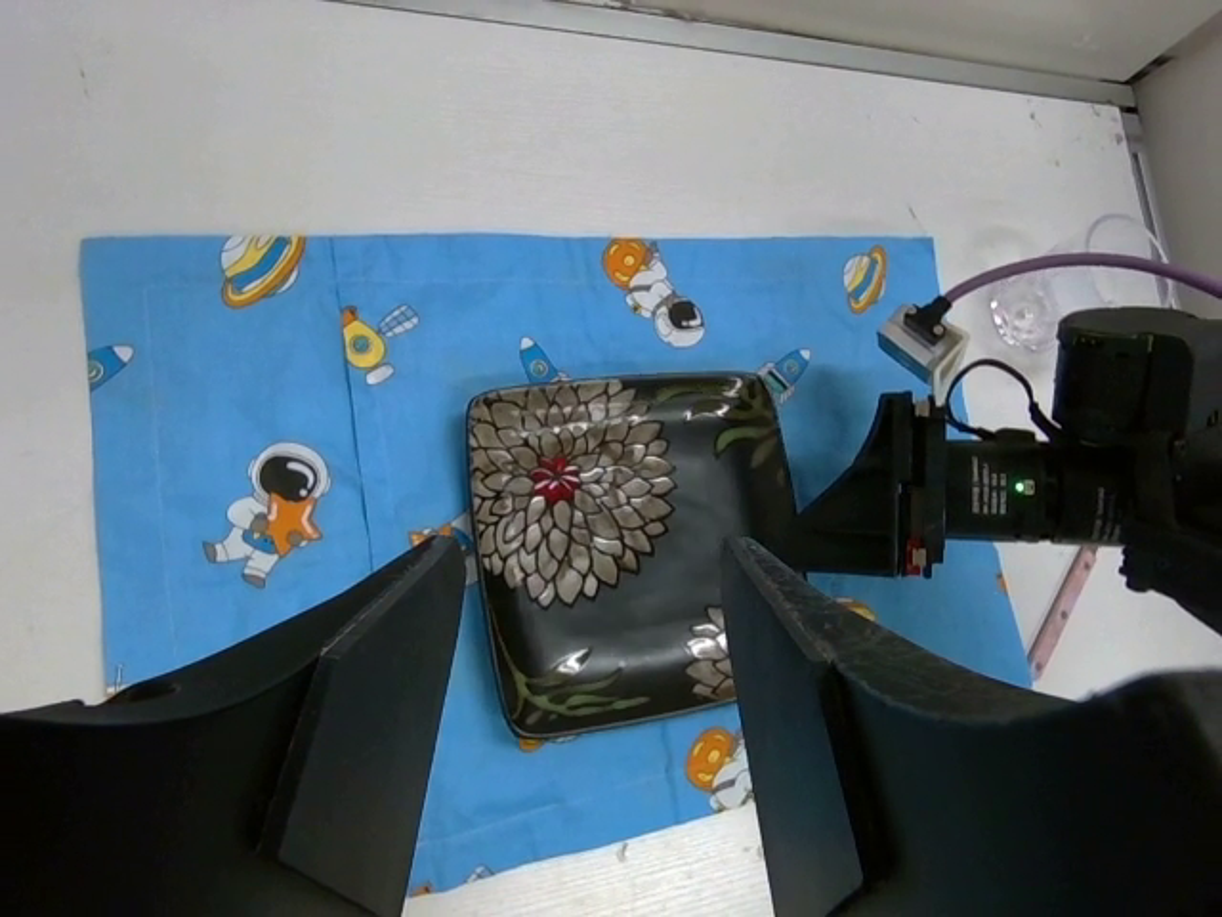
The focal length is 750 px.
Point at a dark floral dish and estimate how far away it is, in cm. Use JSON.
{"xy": [613, 486], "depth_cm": 44.6}
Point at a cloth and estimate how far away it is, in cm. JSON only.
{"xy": [287, 381], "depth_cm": 40.2}
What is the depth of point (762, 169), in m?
0.530
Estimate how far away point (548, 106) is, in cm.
48.2
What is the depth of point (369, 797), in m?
0.096
